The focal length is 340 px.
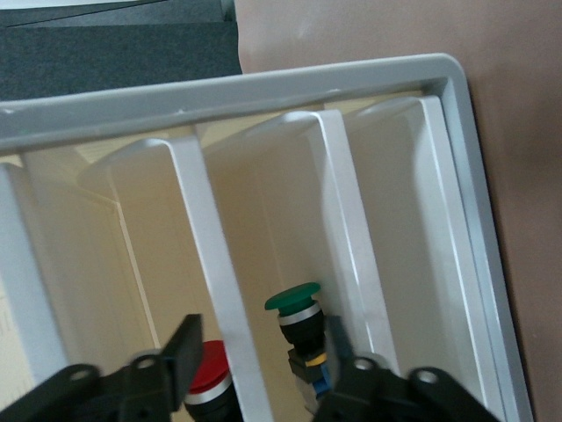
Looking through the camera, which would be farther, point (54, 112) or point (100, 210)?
point (100, 210)

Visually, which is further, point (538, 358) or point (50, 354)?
point (538, 358)

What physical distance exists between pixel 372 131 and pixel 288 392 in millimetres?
192

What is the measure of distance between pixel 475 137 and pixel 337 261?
102 mm

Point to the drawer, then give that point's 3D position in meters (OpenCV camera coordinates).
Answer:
(212, 229), at (-0.030, 0.006, 0.141)

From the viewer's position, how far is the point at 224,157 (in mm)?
217

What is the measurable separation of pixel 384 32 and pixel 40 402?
0.883ft

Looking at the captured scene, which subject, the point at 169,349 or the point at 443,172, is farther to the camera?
the point at 443,172

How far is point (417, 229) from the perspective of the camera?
0.695 feet

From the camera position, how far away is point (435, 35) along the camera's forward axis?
0.20m

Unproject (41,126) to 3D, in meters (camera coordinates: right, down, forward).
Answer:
(-0.082, -0.030, 0.115)

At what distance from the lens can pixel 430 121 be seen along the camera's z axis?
7.27 inches

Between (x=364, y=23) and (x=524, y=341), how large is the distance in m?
0.24

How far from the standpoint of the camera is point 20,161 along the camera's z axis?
0.397ft

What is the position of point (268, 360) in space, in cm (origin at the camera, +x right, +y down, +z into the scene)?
(-1.1, 10.4, 24.4)

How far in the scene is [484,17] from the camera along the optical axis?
0.565 ft

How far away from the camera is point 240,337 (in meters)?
0.15

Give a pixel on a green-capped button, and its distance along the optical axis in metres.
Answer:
[296,304], 0.209 metres

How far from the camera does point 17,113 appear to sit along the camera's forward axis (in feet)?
0.37
